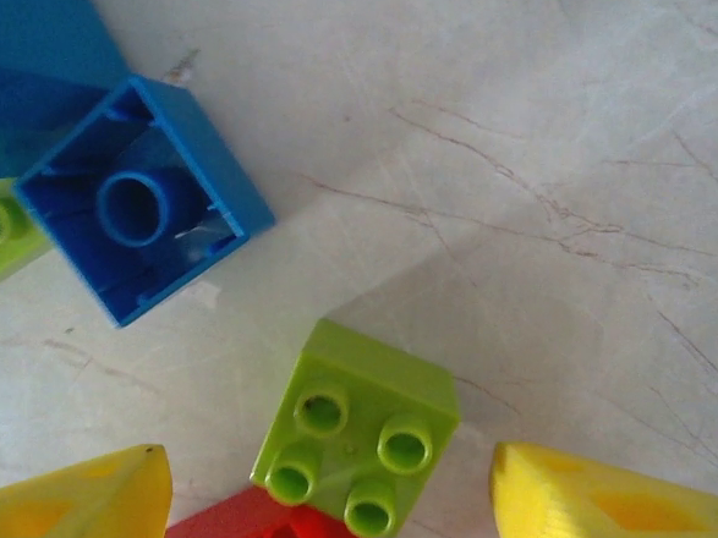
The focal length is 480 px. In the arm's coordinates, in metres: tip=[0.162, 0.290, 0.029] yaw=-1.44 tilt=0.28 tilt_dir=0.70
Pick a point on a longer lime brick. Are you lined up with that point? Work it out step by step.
Longer lime brick: at (368, 413)
Spot straight below the gripper: (328, 467)
Error right in the picture: about 0.008 m
Error up in the picture: about 0.011 m
Picture right, in the arm's axes = (cos(yaw), sin(yaw)) = (cos(-1.44), sin(-1.44)) = (0.130, -0.991)
Picture up, in the arm's axes = (-sin(yaw), cos(yaw)) = (0.991, 0.130)
Move = error right * picture right + error up * picture up = 0.008 * (0.130, -0.991) + 0.011 * (0.991, 0.130) = (0.012, -0.006) m
Goal = tip + move = (0.162, 0.290) + (0.012, -0.006) = (0.174, 0.284) m
Distance to move = sqrt(0.012^2 + (-0.006)^2) = 0.013 m
Lined up (within 0.02 m)? 0.013 < 0.02, so yes
